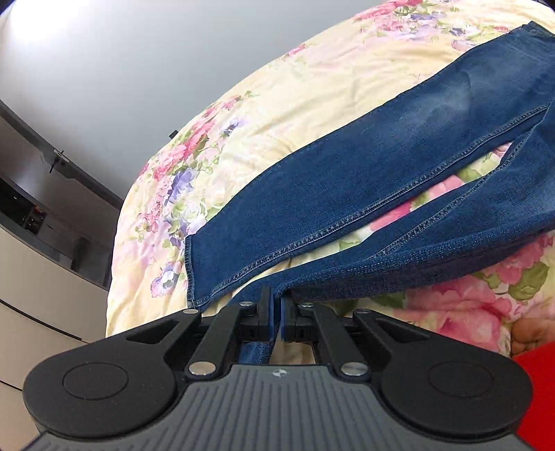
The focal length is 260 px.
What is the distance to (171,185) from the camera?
1.961 feet

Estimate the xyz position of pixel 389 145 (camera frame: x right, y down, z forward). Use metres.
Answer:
(0.155, -0.120, 0.326)

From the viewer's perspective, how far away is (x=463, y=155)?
0.25 meters

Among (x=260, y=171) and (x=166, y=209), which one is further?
(x=166, y=209)

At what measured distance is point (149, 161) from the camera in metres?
0.89

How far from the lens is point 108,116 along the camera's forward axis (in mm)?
1580

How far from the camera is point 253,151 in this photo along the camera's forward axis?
475 millimetres

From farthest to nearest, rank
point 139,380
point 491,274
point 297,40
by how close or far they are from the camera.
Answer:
point 297,40
point 491,274
point 139,380

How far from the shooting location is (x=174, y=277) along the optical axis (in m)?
0.43

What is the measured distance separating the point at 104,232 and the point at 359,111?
248.9 cm

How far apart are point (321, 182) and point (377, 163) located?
0.272 ft

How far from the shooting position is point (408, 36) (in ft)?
1.41

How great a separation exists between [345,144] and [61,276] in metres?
1.73

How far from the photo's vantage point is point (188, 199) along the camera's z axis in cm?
52.4

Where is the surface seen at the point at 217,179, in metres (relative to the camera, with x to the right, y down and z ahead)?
(-0.123, -0.104, 0.503)

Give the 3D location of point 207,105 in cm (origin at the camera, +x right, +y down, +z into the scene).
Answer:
(-54.1, -95.5, 174.9)

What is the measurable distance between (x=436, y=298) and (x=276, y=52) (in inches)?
73.85

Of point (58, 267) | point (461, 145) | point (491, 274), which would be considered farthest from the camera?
point (58, 267)

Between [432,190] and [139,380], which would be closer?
[139,380]

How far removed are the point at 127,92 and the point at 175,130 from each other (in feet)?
1.73

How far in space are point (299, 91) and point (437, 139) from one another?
347 millimetres

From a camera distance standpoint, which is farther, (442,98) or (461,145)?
(442,98)

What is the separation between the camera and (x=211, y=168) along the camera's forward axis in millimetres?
539
